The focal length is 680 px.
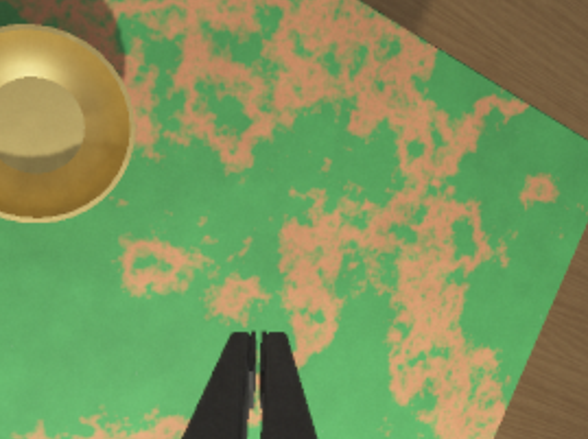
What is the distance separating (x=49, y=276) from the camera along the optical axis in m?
0.435

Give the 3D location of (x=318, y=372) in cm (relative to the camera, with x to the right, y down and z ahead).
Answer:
(1.8, 11.7, 51.8)

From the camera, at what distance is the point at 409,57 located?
510 millimetres

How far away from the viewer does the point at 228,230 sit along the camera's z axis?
0.476 m

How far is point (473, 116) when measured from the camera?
537 mm

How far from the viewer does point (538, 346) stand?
1613 millimetres

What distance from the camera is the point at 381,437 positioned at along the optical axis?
1.797ft

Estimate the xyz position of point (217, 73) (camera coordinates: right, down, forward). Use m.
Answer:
(-0.052, -0.099, 0.458)

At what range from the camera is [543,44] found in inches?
58.96

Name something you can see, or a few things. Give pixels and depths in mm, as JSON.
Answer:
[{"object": "bowl", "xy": [29, 123], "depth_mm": 415}]

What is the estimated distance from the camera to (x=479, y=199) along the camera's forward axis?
1.807 ft
